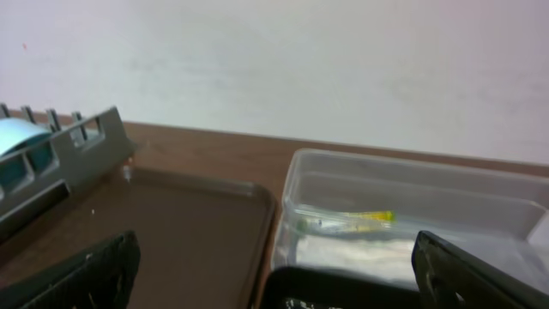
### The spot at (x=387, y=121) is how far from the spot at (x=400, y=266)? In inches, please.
~14.0 inches

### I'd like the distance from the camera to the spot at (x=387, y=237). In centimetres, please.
~35.7 centimetres

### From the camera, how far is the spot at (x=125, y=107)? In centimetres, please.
~67.9 centimetres

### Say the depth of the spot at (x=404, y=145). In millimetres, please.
~608 millimetres

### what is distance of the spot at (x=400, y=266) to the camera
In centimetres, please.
~30.9 centimetres

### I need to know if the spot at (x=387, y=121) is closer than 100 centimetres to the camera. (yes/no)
yes

